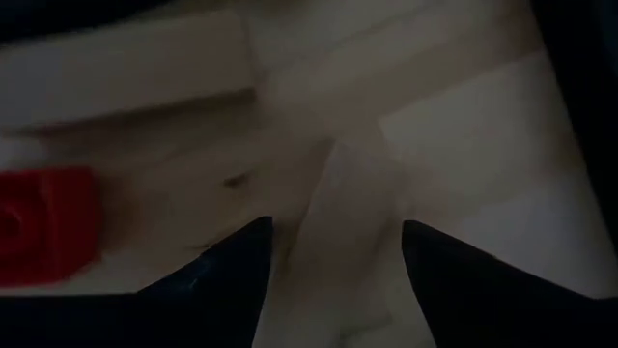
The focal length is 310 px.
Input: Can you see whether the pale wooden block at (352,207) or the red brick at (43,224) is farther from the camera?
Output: the pale wooden block
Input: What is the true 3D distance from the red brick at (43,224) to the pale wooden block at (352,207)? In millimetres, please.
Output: 94mm
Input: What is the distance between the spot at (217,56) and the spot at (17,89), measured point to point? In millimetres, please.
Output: 57mm
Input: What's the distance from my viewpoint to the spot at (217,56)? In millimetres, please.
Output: 97mm
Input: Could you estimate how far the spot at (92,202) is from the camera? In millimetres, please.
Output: 100mm
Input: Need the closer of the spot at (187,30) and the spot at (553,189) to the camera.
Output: the spot at (187,30)
